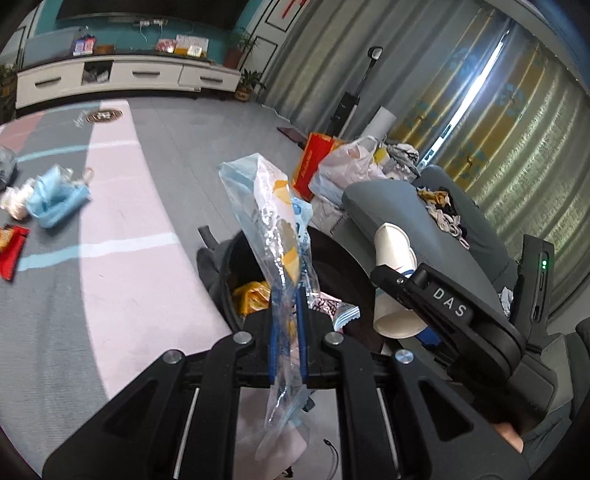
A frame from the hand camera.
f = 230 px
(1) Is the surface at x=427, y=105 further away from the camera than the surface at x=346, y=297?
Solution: yes
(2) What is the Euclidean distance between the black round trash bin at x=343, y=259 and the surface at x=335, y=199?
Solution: 71.5cm
